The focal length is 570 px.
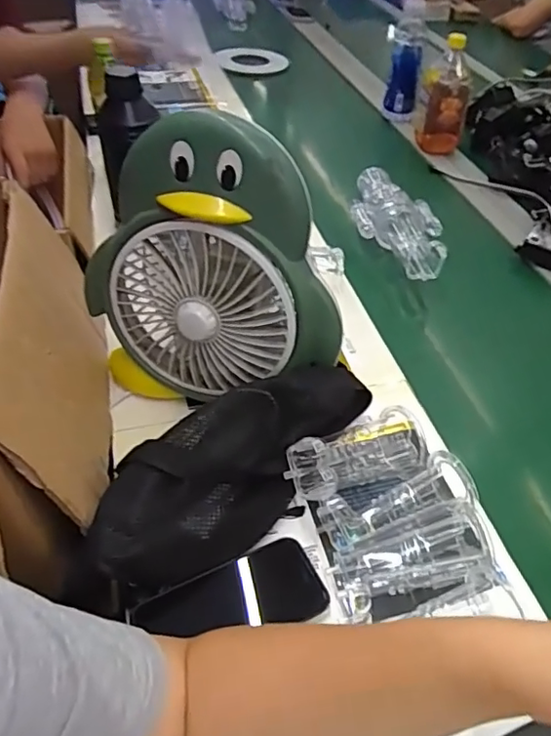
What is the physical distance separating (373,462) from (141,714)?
0.286m

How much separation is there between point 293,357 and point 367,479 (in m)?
0.134

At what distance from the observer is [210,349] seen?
0.562 m

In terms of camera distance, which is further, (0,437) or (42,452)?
(42,452)

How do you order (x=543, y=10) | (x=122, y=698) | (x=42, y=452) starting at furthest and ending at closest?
(x=543, y=10) > (x=42, y=452) > (x=122, y=698)

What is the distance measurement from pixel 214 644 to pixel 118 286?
0.337 m

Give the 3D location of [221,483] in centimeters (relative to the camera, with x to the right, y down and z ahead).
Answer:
(-4.5, 9.8, 48.9)

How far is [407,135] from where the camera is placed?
1.264m

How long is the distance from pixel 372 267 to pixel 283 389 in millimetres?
430

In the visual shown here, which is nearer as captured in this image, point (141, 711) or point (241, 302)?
point (141, 711)

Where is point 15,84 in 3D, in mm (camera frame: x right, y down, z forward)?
(-466, -509, 1063)

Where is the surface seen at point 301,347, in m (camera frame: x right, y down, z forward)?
(0.026, -0.019, 0.549)

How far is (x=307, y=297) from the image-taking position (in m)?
0.528

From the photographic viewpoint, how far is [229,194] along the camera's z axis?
482 millimetres

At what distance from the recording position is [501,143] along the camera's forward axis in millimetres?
1139

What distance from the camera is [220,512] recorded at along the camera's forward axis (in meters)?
0.479

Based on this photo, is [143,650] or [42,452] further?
[42,452]

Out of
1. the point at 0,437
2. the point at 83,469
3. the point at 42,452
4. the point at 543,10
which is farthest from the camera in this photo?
the point at 543,10

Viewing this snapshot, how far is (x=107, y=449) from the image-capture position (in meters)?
0.561

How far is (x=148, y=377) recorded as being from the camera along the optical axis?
63.3 cm

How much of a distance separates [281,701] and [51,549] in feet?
0.720

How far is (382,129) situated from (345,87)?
0.179 metres

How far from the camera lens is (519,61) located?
195.7cm
